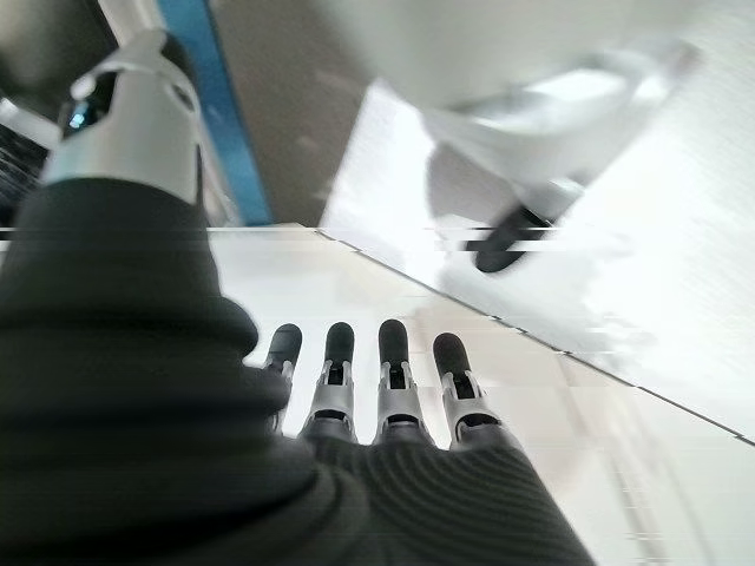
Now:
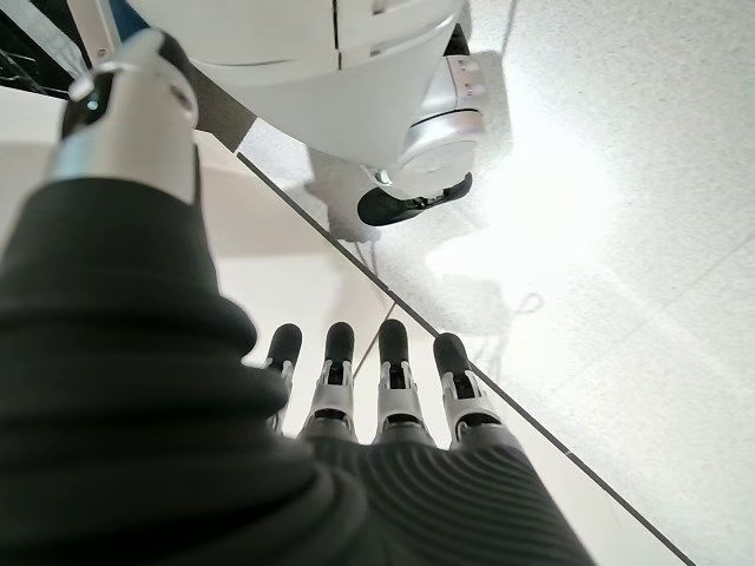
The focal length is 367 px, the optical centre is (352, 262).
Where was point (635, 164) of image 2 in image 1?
out of view
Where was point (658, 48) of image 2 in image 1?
out of view
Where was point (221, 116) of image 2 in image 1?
[303, 210]
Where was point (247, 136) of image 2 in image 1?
[332, 220]
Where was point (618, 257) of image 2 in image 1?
out of view
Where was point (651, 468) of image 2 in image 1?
out of view
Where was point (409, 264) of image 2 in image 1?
[555, 306]
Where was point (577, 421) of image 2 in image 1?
out of view
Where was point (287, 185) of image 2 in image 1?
[384, 256]
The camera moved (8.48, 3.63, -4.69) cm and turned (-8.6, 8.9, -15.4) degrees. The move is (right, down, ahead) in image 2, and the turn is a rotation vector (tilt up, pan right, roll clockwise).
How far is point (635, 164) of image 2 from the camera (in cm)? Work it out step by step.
Match in image 1: out of view, so can't triangulate
Estimated depth ≈ 50.3 cm
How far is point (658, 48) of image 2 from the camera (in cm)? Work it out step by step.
Match in image 1: out of view, so can't triangulate
Estimated depth ≈ 47.7 cm
